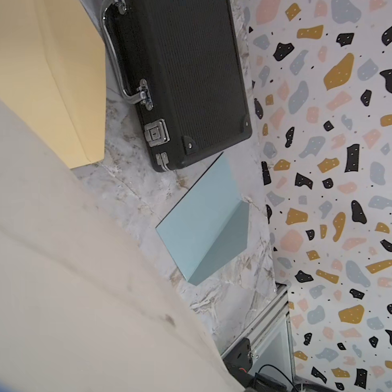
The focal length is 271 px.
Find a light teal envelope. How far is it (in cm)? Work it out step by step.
Position in the image: (207, 221)
Opposite edges: (186, 192), (235, 256)
Size in pixels = √((235 - 186)² + (256 - 192)²) = 81 px
True size ≈ 13.6 cm
Distance = focal length · true size / size in pixels = 271 · 13.6 / 81 = 45.5 cm
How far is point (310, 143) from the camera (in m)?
0.584
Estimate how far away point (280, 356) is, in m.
0.712
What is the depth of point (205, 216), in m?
0.486
